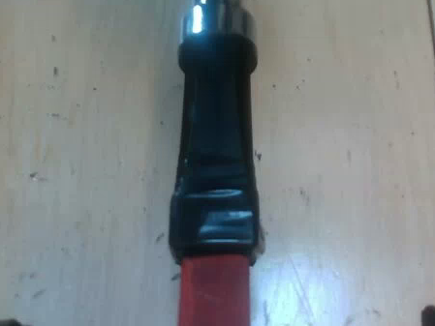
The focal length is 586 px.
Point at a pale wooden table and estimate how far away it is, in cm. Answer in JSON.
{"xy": [36, 167], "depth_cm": 26.8}
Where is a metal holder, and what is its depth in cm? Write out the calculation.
Pixel: (215, 148)
Edges: (170, 206), (258, 206)
Span in pixels = 258 - 170 = 88 px
Actual span ≈ 2.5 cm
Depth = focal length * actual span / span in pixels = 586 * 2.5 / 88 = 16.6 cm
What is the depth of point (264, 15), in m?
0.279
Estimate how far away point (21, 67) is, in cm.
28.3
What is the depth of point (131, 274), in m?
0.251
